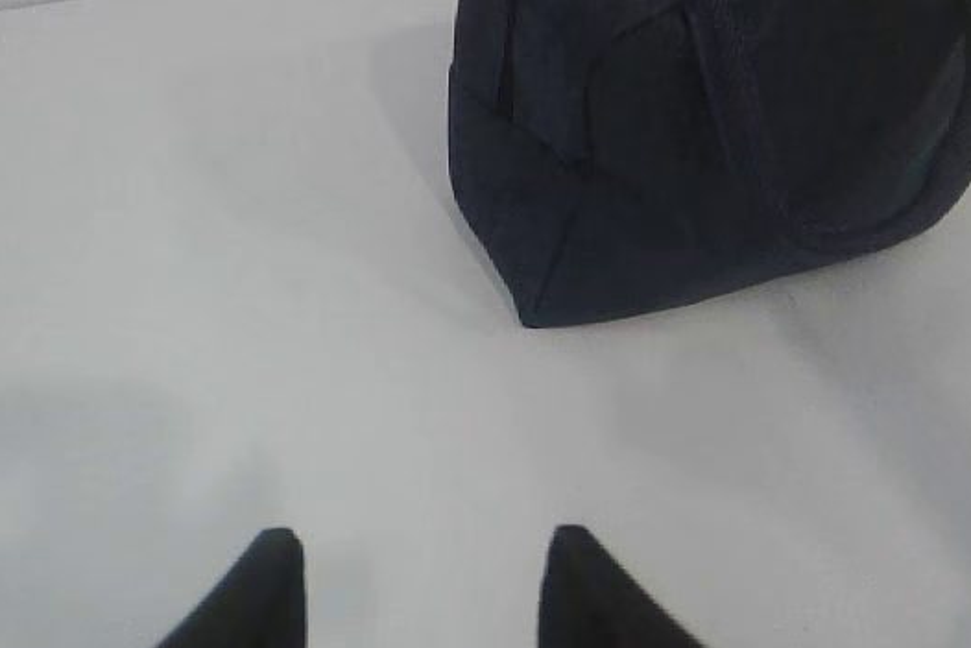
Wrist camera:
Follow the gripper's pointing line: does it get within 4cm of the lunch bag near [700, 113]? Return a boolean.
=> False
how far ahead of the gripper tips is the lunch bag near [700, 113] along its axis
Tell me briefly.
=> Close to 23.4cm.
